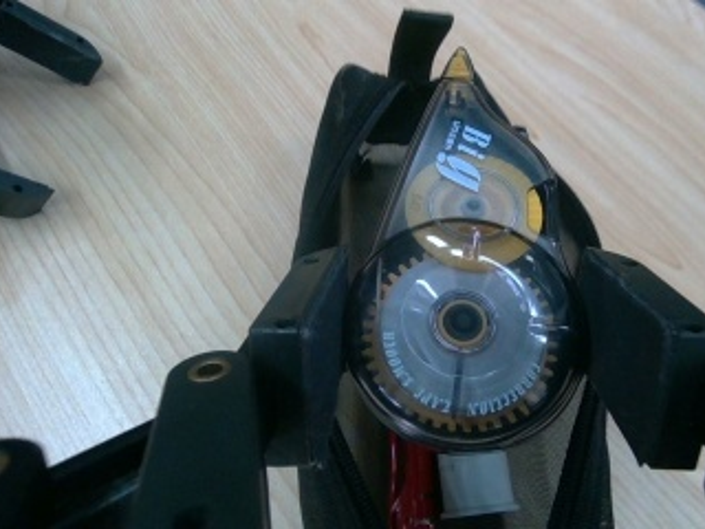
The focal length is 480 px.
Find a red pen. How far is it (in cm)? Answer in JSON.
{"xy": [413, 492], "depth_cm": 16.3}
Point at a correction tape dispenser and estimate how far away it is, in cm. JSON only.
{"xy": [468, 298], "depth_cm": 8.5}
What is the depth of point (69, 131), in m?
0.228
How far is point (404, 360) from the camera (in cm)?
8.3
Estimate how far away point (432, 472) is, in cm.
16.6
